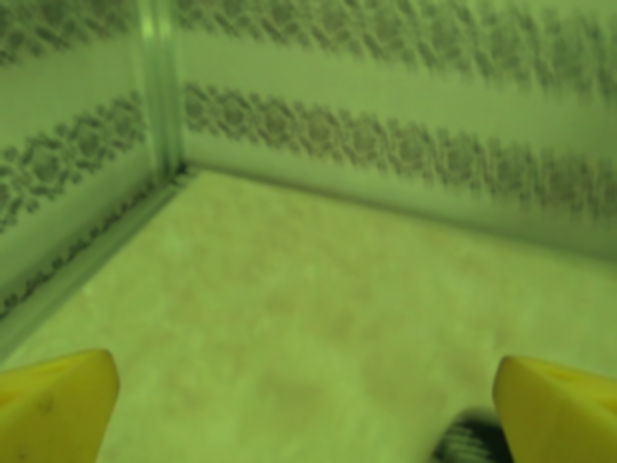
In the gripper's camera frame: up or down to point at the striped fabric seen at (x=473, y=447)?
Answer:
Down.
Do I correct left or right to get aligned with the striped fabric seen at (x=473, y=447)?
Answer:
Right.
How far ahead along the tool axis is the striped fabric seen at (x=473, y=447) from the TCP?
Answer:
9.4 cm.
